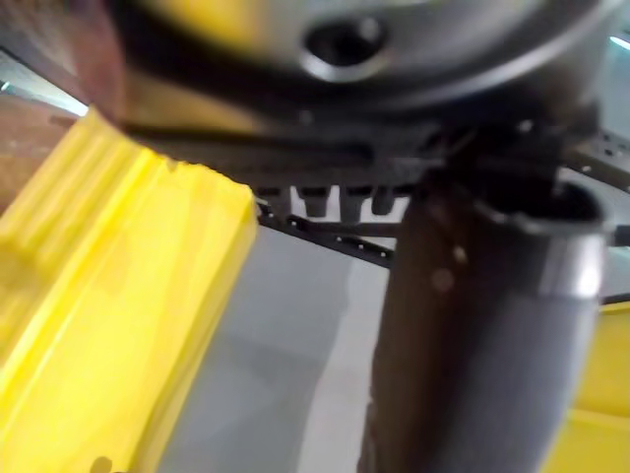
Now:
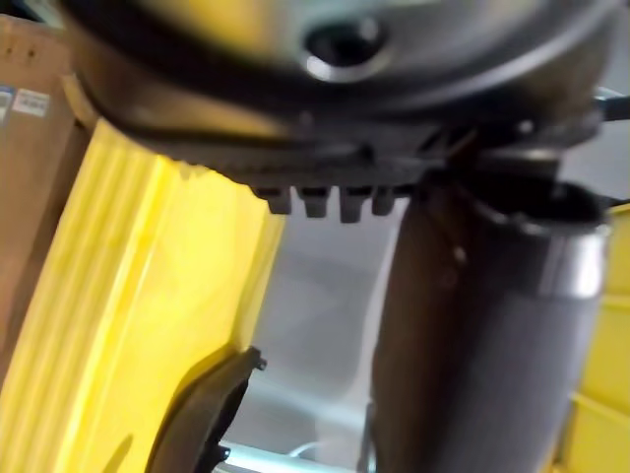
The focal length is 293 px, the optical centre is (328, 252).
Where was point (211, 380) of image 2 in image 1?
out of view
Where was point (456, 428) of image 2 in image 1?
on the gripper
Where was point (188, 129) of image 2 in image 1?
on the gripper
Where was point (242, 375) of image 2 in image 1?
out of view
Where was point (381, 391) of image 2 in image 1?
on the gripper
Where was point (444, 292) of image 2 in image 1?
on the gripper
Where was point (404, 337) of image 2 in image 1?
on the gripper
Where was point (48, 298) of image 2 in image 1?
out of view
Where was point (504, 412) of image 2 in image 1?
on the gripper
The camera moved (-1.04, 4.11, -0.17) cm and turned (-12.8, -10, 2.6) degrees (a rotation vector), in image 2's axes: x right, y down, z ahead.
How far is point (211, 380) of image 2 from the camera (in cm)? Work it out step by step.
Match in image 1: out of view, so can't triangulate
Depth by eye ≈ 32.4 cm
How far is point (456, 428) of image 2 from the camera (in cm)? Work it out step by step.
Match in image 1: it moves with the camera, so can't triangulate
Depth by eye ≈ 5.5 cm
